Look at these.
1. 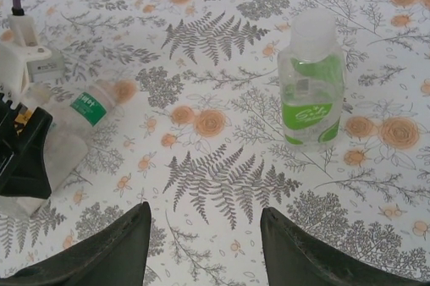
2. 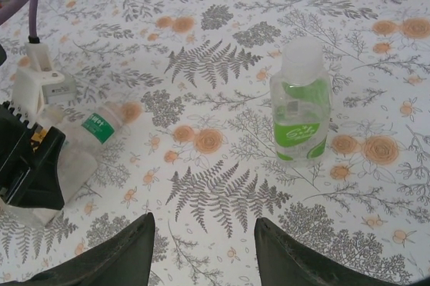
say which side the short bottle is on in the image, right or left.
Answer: right
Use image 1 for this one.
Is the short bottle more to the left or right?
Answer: right
